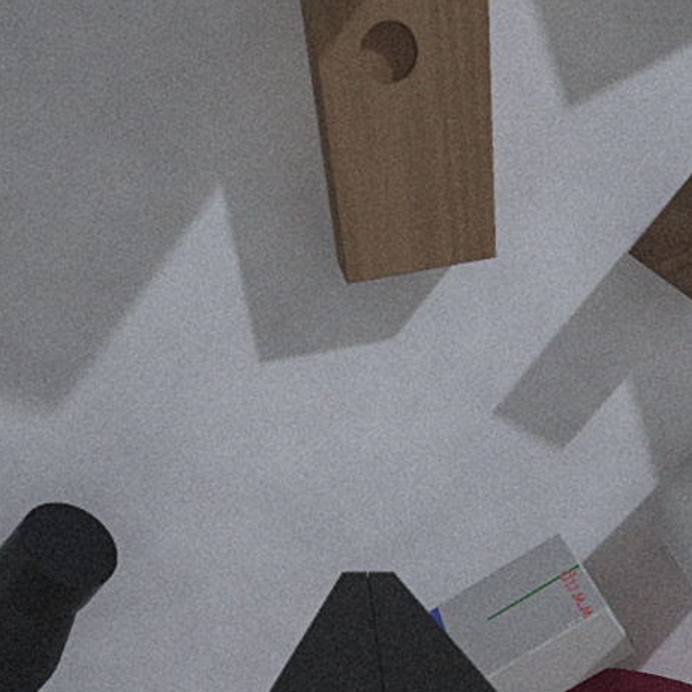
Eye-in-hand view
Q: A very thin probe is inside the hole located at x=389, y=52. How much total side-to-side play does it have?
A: 1.3 centimetres.
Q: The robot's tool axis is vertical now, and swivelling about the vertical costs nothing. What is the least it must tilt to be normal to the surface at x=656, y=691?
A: 56 deg.
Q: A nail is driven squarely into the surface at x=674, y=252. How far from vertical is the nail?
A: 90 deg.
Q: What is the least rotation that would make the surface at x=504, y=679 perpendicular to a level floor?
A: 89 deg.
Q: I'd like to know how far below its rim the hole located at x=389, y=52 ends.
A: 0.4 centimetres.
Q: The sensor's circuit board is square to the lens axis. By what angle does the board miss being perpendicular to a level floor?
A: 63 deg.
